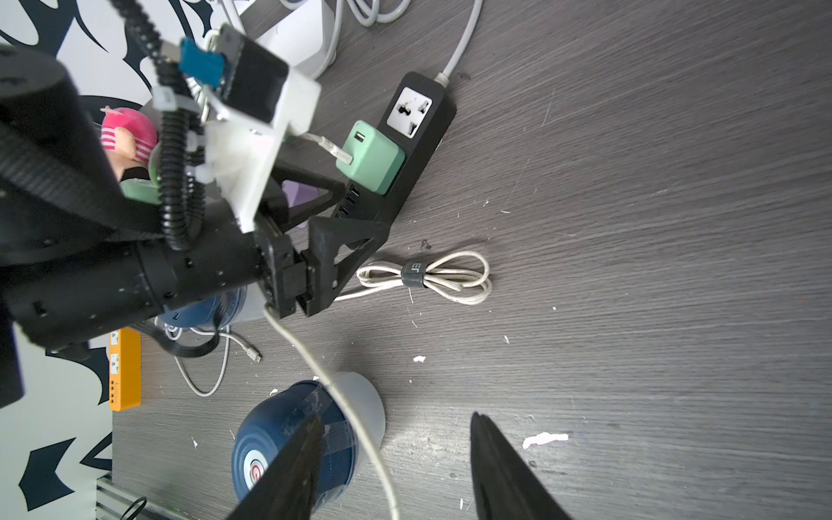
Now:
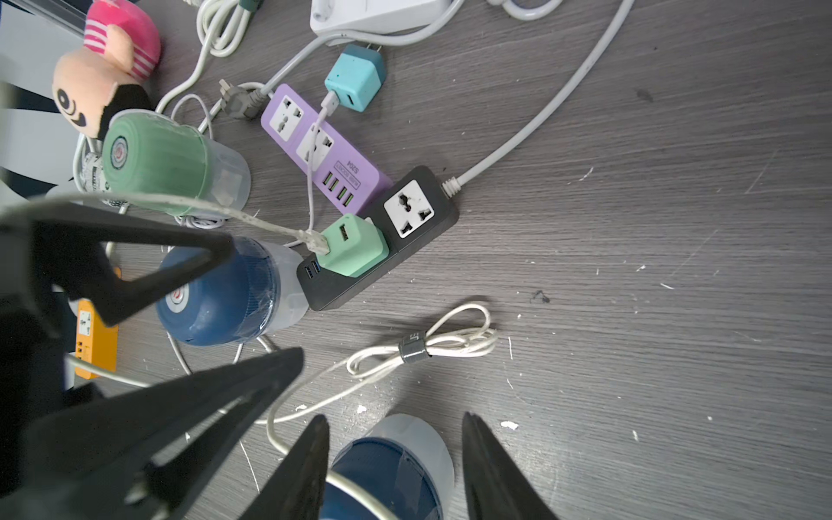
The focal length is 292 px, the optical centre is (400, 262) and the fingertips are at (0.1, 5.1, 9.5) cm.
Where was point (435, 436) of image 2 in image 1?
[367, 384]
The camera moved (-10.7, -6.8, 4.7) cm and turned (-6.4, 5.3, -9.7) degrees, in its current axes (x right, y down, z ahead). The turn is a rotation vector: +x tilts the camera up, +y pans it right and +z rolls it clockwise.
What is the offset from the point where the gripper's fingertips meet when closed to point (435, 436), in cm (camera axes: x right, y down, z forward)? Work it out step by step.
Same point in image 1: (367, 384)
Lens distortion: small
Without the rotation = (367, 384) rotated by (6.4, -5.3, 9.7) degrees = (324, 340)
Shift in x = 324 − 435 = -111 px
Pixels from centre = 324 − 400 = -76 px
Depth = (focal length × move right − pixels from centre × move ahead) ÷ shift = (292 × (-10.7) − (-76) × 4.7) ÷ (-111) = (-3124.4 − (-357.2)) ÷ (-111) = -2767.2 ÷ (-111) = 24.9 cm
Right of the camera ≈ 3.0 cm
Down from the camera ≈ 13.9 cm
From the fingertips = (right, down, depth) − fingertips = (3.0, 13.9, 24.9) − (0.1, 5.1, 9.5) = (2.9, 8.8, 15.4) cm
Is that point where the fingertips would close? no
